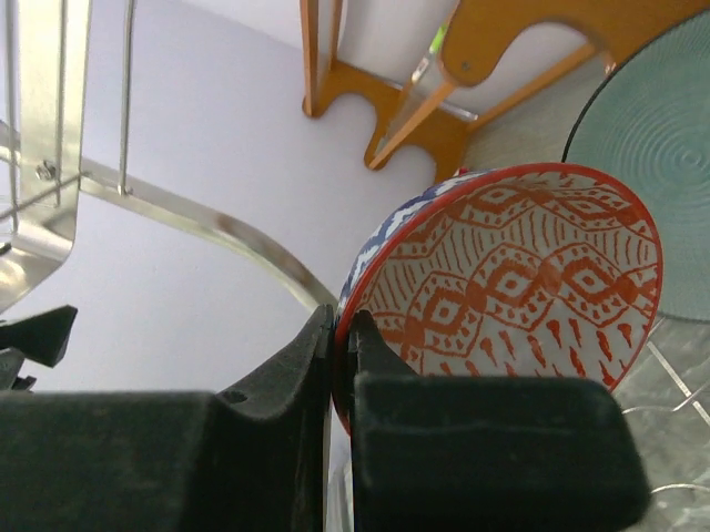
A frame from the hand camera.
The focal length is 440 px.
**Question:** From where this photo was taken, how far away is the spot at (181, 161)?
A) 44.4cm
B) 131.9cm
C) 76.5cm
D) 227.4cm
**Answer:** C

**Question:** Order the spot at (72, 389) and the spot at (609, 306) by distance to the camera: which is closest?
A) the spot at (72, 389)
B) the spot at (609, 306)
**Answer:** B

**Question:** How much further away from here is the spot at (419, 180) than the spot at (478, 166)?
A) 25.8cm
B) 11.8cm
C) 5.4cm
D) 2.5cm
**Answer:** B

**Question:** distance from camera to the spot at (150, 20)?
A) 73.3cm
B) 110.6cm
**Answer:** A

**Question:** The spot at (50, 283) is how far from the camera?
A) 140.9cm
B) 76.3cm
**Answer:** B

